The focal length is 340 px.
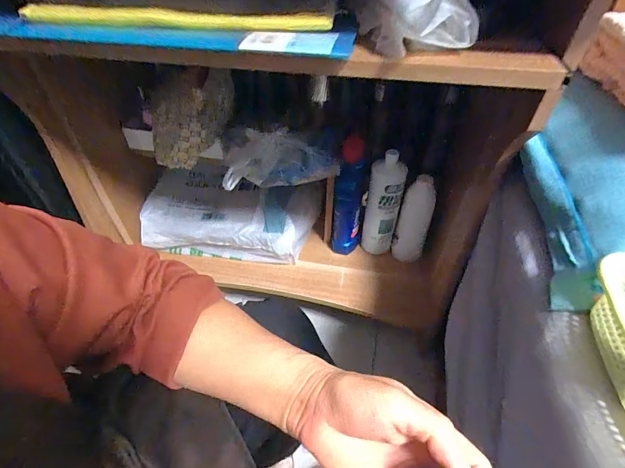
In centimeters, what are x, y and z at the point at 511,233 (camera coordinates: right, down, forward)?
(25.6, -0.1, 43.5)

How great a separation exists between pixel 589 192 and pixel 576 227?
0.038m

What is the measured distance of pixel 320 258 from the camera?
84.0 cm

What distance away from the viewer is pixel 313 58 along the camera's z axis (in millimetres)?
313

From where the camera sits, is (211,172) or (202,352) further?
(211,172)

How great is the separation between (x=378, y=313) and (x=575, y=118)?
0.474m

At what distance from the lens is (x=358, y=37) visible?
36.4 cm

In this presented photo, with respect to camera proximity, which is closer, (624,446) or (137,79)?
(624,446)

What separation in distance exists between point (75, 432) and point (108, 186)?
561 mm

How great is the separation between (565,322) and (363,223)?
0.511m

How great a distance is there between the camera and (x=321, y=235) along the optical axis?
85.4 cm

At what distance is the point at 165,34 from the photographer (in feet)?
1.175

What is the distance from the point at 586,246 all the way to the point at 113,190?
2.681 feet

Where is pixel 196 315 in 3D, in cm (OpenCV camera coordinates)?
(-9.9, 7.0, 28.7)

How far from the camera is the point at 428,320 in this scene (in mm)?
671

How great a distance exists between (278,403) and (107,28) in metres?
0.418

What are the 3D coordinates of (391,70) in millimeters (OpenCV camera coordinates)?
(76, -156, 322)

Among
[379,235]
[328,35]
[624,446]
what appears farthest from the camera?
[379,235]

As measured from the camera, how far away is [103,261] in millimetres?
258

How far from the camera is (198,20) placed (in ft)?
1.124

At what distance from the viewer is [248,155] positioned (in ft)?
2.290

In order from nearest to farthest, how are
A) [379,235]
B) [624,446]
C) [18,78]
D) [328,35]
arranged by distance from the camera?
[624,446] → [328,35] → [18,78] → [379,235]

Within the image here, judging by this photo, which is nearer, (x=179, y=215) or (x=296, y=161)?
(x=296, y=161)
